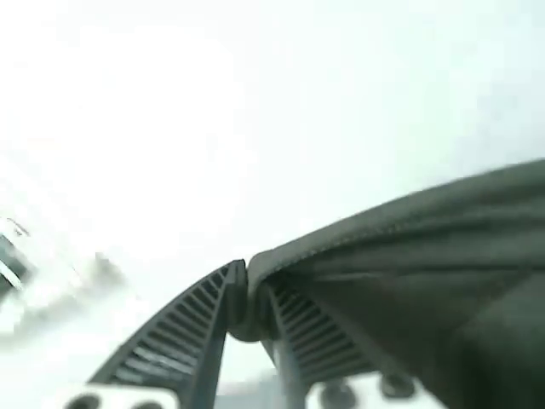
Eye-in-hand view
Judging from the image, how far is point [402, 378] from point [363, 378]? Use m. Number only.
0.008
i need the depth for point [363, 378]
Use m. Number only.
0.078
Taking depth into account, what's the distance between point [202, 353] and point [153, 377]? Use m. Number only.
0.012
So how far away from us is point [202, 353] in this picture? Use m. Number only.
0.089
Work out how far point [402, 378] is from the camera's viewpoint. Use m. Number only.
0.077
